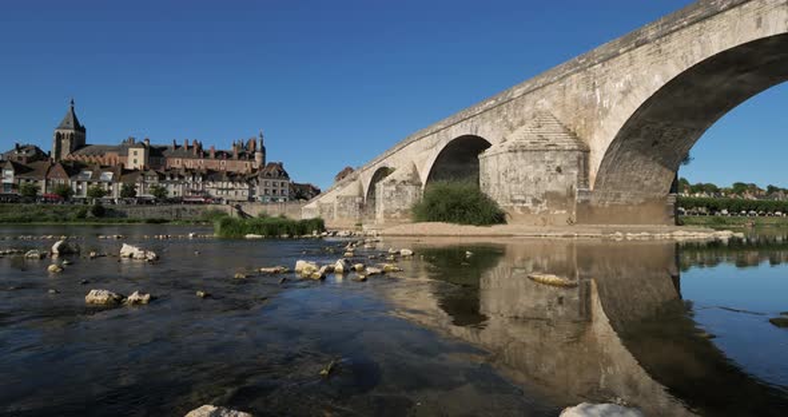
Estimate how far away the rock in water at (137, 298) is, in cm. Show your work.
Edge pixels: (125, 298), (152, 297)
True size ≈ 32.0 cm
Size in the image = √((152 − 125)² + (298 − 297)²) = 27 px
Focal length ≈ 460 px
Depth = focal length × true size ÷ size in the image = 460 × 32.0 ÷ 27 = 545.2 cm
